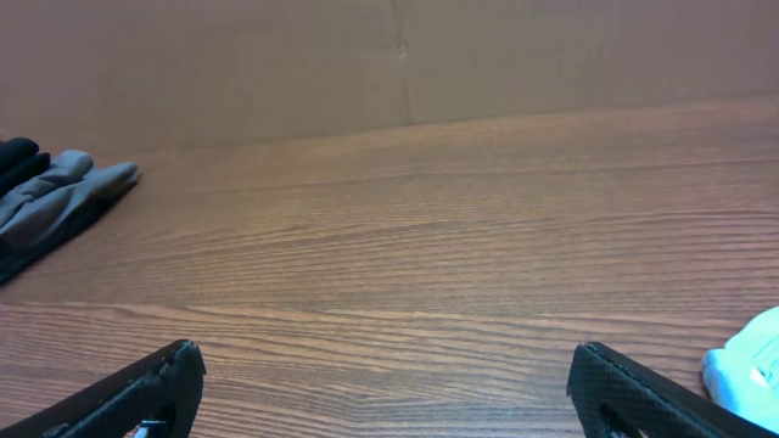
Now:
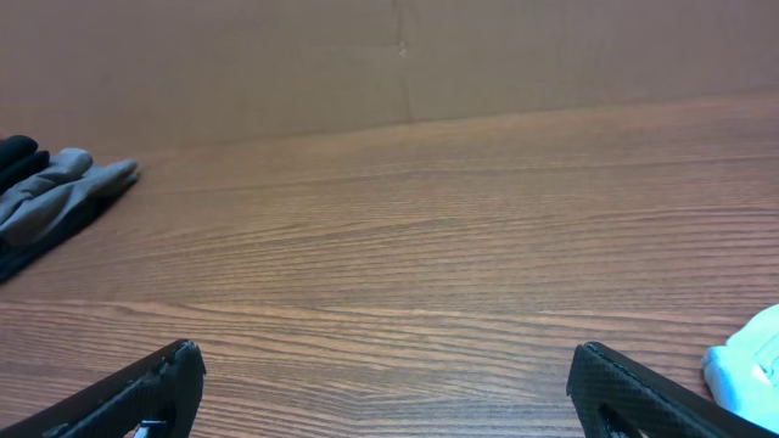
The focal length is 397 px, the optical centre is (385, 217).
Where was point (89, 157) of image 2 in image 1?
[90, 159]
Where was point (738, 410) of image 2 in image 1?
[737, 412]
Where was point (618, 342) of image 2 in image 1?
[618, 345]
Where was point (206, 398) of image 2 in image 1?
[206, 400]
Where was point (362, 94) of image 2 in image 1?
[362, 96]
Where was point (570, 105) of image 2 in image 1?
[569, 107]
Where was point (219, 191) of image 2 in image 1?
[220, 193]
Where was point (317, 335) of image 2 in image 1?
[317, 337]
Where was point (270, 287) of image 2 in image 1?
[271, 290]
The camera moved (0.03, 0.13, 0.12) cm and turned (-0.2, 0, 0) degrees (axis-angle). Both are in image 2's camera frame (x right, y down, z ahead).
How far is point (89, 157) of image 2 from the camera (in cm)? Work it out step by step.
In image 1: (90, 159)
Lens distortion: small
Corrected for the turn = (90, 159) rotated by (0.2, 0, 0) degrees = (90, 158)
Disparity in x = 90 − 89 = 1 px, too small to triangulate
Estimated depth ≈ 57.3 cm
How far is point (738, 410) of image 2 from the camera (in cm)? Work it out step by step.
In image 1: (737, 412)
Lens distortion: small
Corrected for the turn = (737, 412) rotated by (0.2, 0, 0) degrees = (736, 410)
Disparity in x = 736 − 738 = -2 px, too small to triangulate
Estimated depth ≈ 19.9 cm
